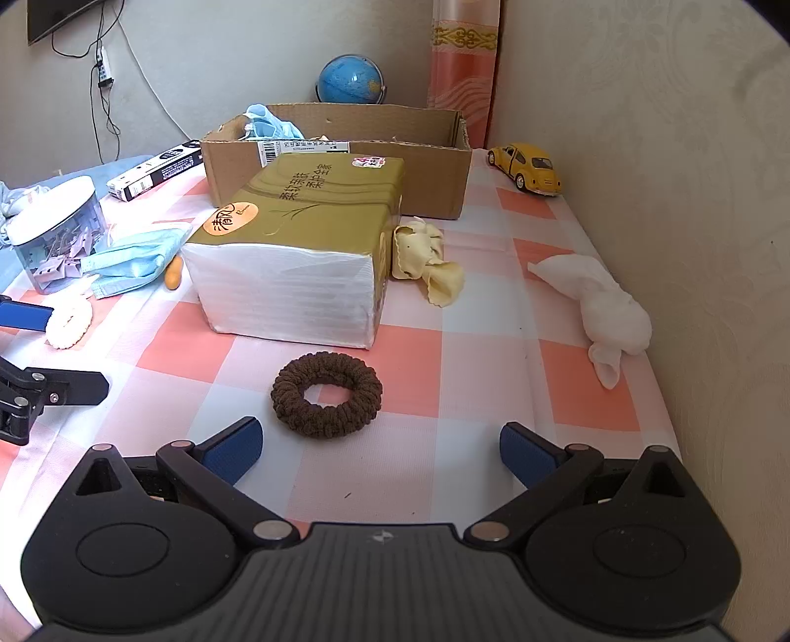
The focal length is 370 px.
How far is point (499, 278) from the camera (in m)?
0.23
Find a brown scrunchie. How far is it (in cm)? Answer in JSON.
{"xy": [305, 418], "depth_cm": 14.7}
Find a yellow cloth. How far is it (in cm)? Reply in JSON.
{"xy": [418, 248], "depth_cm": 21.1}
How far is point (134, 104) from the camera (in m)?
1.04
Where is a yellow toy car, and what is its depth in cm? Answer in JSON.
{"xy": [522, 161], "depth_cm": 34.5}
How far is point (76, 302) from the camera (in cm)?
19.8
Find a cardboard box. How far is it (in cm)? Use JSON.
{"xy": [374, 123], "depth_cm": 34.6}
